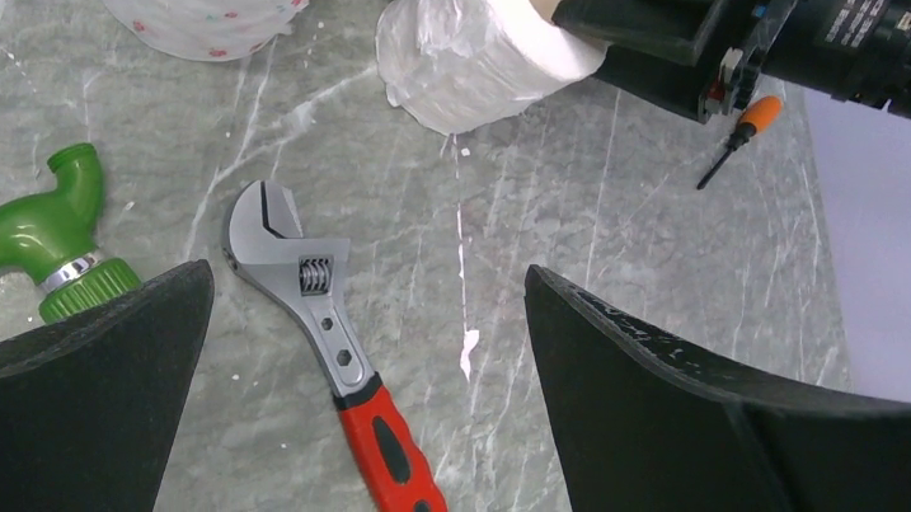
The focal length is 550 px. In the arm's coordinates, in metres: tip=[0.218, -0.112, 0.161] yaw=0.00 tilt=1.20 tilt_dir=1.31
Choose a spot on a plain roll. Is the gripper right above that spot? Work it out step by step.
Plain roll: at (474, 53)
Going straight down, the gripper lands at: (208, 304)
Gap right in the image ≈ 0.103 m
Gap up in the image ≈ 0.130 m
Image right, in the arm's axes = (cos(yaw), sin(yaw)) = (cos(0.00), sin(0.00)) = (1.000, 0.000)
Image up, in the arm's axes = (-sin(yaw), cos(yaw)) = (0.000, 1.000)
Move = gap right * image right + gap up * image up = 0.103 * (1.000, 0.000) + 0.130 * (0.000, 1.000) = (0.103, 0.130) m
Goal = tip + move = (0.218, -0.112) + (0.103, 0.130) = (0.321, 0.018) m
Length of the move = sqrt(0.103^2 + 0.130^2) = 0.166 m
Lined up (within 0.02 m)? 0.166 >= 0.02, so no
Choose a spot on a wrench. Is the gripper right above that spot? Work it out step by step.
Wrench: at (290, 264)
Going straight down, the gripper lands at: (208, 304)
Gap right in the image ≈ 0.036 m
Gap up in the image ≈ 0.021 m
Image right, in the arm's axes = (cos(yaw), sin(yaw)) = (cos(0.00), sin(0.00)) = (1.000, 0.000)
Image up, in the arm's axes = (-sin(yaw), cos(yaw)) = (0.000, 1.000)
Move = gap right * image right + gap up * image up = 0.036 * (1.000, 0.000) + 0.021 * (0.000, 1.000) = (0.036, 0.021) m
Goal = tip + move = (0.218, -0.112) + (0.036, 0.021) = (0.254, -0.091) m
Length of the move = sqrt(0.036^2 + 0.021^2) = 0.042 m
Lined up (within 0.02 m)? 0.042 >= 0.02, so no
